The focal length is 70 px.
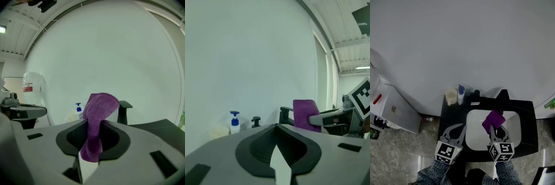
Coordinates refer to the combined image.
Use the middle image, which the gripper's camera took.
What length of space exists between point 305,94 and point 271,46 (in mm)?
564

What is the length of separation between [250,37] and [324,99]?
2127mm

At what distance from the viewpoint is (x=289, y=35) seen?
549 millimetres

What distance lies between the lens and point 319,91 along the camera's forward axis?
4.593 ft

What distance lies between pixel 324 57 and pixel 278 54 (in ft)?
7.72

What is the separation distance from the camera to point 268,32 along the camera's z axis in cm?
40.4

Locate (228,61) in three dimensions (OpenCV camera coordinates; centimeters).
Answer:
(-23.2, -14.8, 27.4)

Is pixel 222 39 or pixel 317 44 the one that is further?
pixel 317 44

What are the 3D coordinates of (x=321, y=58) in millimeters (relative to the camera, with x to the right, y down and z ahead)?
(1174, -897, 1605)

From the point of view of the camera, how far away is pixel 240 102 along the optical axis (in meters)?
0.33

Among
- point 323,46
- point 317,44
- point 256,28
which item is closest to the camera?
point 256,28

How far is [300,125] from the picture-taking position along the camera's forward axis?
0.20m

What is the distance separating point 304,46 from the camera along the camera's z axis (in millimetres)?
722

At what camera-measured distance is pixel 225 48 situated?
10.02 inches

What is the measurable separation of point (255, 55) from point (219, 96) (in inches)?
11.25

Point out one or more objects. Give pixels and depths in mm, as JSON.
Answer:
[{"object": "soap dispenser", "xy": [234, 122], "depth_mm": 253}]

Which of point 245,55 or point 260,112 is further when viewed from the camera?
point 260,112

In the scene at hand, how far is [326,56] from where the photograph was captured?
211.2 centimetres
